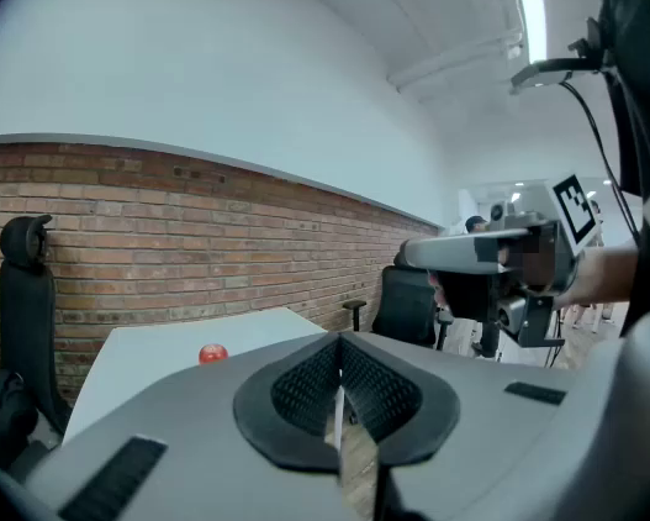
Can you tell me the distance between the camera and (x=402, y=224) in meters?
1.80

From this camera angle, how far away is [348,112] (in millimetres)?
989

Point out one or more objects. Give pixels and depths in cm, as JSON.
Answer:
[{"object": "apple", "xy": [212, 354], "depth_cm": 41.2}]

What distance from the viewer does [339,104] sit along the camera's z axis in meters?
0.93

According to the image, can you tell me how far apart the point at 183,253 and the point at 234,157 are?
1.420 ft

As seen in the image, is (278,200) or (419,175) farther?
(419,175)

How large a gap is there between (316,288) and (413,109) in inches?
89.06

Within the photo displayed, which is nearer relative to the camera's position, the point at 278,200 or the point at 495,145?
the point at 278,200

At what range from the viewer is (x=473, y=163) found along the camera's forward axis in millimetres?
2153

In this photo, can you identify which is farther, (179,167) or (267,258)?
(267,258)

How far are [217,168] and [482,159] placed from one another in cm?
337.4

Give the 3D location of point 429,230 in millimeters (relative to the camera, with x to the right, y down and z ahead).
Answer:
(1473, -417, 2353)

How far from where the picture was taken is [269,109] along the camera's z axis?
2.218ft

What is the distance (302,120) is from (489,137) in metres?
3.07

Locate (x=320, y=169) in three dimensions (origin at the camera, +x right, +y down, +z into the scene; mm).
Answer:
(-31, -469, 898)

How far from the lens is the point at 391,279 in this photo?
144.7 cm

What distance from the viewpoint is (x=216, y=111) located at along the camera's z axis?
54.2 centimetres

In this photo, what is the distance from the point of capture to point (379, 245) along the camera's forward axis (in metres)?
1.53
